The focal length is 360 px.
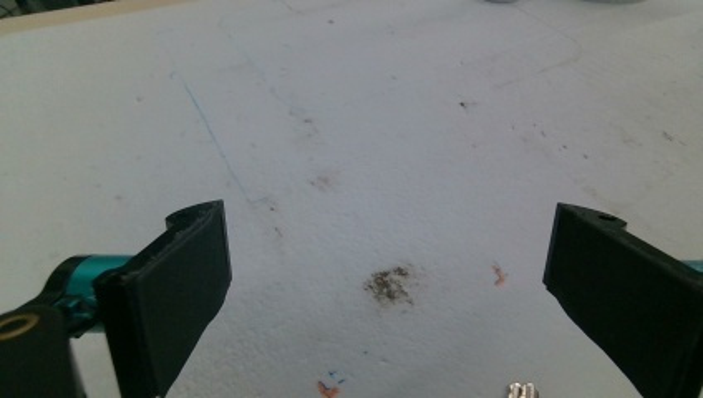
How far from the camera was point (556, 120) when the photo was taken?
0.854ft

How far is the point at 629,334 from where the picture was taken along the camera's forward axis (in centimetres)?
7.2

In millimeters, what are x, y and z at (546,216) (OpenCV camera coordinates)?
(111, 10, 205)

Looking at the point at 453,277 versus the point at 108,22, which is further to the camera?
the point at 108,22

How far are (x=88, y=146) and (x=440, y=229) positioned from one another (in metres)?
0.216

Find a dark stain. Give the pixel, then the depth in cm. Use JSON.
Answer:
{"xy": [387, 282], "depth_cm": 17.4}

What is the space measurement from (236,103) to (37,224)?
133 millimetres

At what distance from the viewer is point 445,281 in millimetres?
176

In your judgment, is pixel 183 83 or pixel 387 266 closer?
pixel 387 266

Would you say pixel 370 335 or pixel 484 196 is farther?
pixel 484 196

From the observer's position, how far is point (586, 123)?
26.0cm

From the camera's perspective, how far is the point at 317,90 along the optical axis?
0.877ft

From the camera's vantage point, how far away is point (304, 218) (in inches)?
7.66

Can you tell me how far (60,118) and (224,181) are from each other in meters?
0.127

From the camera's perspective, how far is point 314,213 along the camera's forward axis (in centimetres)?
19.7

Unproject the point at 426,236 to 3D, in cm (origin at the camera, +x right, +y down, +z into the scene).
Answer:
(4.0, 2.0, 19.2)

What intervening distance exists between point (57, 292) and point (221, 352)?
0.093m

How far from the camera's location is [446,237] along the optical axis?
19.2 centimetres
